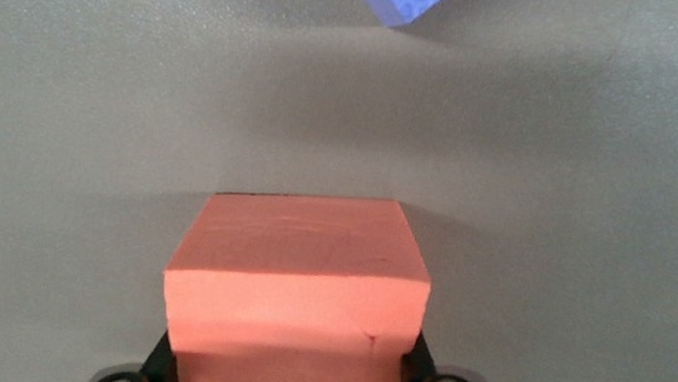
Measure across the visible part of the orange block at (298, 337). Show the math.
True size: about 5.9 cm
Endpoints: (170, 337), (415, 337)
Size in the image = 415 - 170 = 245 px
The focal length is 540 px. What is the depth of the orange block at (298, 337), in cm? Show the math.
Depth = focal length * true size / size in the image = 540 * 5.9 / 245 = 13.0 cm
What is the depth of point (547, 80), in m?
0.166
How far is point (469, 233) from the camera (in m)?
0.178
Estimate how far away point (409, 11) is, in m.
0.109
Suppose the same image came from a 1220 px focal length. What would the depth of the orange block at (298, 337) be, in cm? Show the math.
Depth = focal length * true size / size in the image = 1220 * 5.9 / 245 = 29.4 cm
